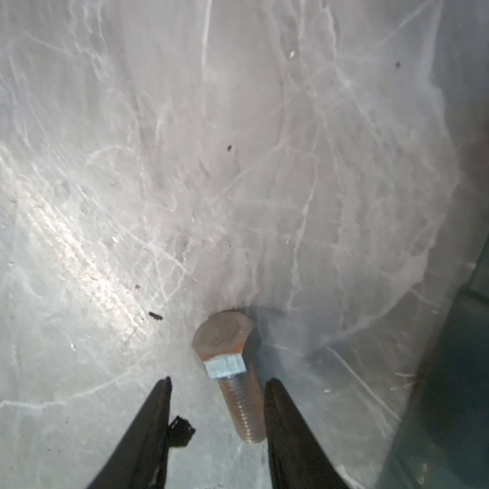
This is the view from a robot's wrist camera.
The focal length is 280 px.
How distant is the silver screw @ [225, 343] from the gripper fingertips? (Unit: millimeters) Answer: 16
